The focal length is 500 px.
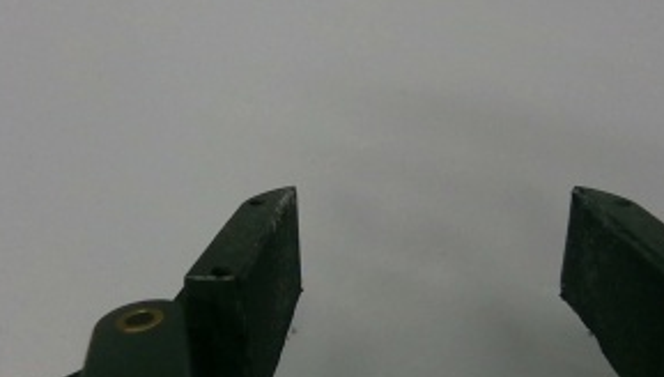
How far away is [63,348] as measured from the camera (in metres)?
0.13

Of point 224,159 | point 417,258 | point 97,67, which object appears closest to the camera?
point 417,258

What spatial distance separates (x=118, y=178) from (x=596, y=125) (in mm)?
144

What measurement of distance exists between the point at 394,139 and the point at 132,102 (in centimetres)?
8.7

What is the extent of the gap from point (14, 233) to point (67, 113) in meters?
0.04

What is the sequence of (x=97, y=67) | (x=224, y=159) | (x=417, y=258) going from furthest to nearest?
(x=97, y=67)
(x=224, y=159)
(x=417, y=258)

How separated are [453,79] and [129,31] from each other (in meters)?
0.12

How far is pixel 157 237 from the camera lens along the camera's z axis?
140 mm

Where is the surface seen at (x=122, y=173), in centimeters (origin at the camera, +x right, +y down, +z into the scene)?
(-6.1, -0.4, 15.4)

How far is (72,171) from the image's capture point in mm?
157

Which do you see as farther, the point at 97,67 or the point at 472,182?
the point at 97,67

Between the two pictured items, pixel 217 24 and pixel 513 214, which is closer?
pixel 513 214

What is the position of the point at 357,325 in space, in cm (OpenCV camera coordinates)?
(0.6, 3.3, 12.0)

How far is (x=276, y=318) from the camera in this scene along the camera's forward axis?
8.3 centimetres

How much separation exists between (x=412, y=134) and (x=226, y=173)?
0.06 metres

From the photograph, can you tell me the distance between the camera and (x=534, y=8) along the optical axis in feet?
0.58

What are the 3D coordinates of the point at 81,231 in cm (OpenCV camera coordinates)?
(-6.8, 1.2, 14.5)

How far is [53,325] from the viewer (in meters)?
0.13

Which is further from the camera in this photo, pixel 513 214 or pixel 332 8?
pixel 332 8

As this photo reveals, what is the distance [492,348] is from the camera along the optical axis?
0.11 meters

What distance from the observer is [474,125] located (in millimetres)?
150

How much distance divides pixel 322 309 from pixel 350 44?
0.10m

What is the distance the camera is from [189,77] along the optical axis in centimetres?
17.4
